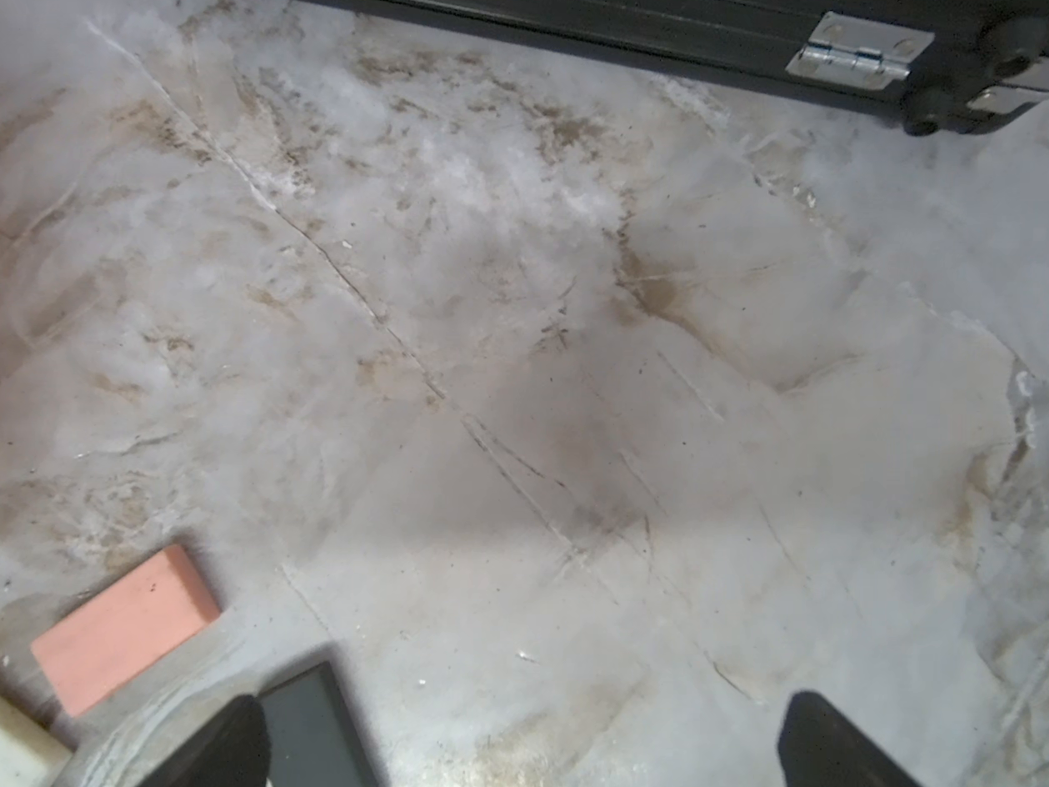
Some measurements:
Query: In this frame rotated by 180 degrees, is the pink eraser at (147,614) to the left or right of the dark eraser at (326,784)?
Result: right
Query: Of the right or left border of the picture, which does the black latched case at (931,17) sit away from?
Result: left
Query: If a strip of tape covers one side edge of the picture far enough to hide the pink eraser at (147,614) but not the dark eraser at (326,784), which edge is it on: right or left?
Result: left
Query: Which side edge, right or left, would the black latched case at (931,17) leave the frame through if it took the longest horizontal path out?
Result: left
